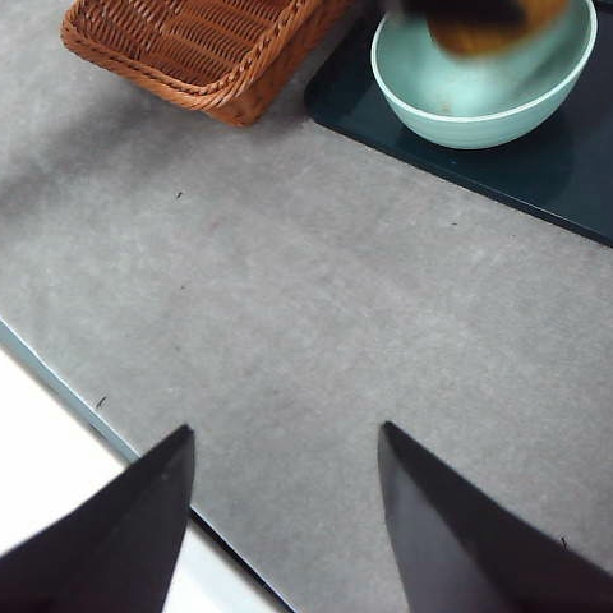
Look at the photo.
To aim at the bowl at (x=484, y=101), where should the TCP go, across and up or down? Measure in inches. Digits only. Count right and up as positive.

(5.1, 2.3)

Give the straight-line distance between the basket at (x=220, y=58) and the tool tip. Measure in inches. Digits only.

16.0

The bowl: still ahead of the fingertips after they advance 6.8 inches in the direction they face?

Yes.

